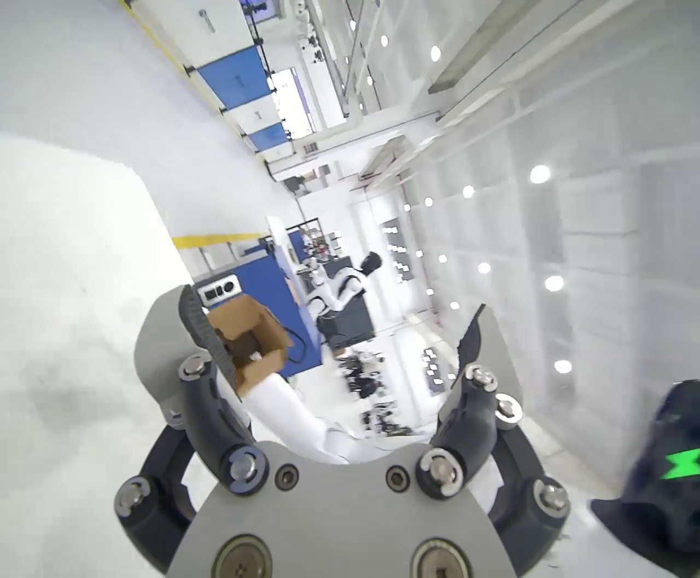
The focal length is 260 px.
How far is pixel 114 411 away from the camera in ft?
1.15

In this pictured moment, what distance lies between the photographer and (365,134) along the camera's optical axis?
5.51 metres

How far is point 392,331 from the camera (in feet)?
23.93

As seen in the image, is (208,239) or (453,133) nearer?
(208,239)

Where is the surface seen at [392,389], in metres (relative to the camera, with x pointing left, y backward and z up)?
(-1.433, -7.163, -2.578)

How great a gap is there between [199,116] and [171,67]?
1.843ft

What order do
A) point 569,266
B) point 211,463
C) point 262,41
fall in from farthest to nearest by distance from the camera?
point 569,266, point 262,41, point 211,463

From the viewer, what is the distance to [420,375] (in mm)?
7262

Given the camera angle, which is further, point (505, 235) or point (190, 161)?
point (505, 235)

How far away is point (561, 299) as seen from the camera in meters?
4.39

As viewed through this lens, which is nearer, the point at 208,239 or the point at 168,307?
the point at 168,307

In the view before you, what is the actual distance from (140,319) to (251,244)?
335.5 cm

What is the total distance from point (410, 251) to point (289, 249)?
5642 mm

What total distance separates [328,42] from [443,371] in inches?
340.50

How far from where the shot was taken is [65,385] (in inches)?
11.74

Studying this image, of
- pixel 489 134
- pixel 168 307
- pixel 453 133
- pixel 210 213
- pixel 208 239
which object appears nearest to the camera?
pixel 168 307

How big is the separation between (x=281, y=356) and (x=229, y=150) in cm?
492.8

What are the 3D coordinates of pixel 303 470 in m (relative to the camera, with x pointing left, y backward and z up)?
(0.009, -0.064, -0.043)

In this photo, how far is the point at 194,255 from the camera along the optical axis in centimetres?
211.0

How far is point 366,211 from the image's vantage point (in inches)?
295.82

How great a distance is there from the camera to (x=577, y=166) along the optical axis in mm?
3562

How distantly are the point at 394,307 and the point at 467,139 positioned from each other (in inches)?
173.40

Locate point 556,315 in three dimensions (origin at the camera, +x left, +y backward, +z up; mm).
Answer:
(-3900, -4566, -351)
